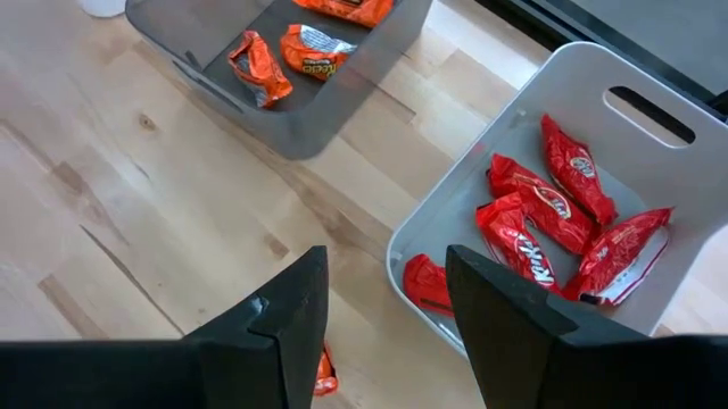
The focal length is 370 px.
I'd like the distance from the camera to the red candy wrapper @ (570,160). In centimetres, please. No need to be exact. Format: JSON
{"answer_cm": 26}

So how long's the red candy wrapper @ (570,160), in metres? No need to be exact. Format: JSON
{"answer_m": 0.09}

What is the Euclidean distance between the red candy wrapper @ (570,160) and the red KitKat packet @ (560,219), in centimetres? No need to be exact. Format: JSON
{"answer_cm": 4}

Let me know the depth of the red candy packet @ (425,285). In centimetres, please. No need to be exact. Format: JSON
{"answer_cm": 23}

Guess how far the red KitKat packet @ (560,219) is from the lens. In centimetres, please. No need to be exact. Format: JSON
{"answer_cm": 25}

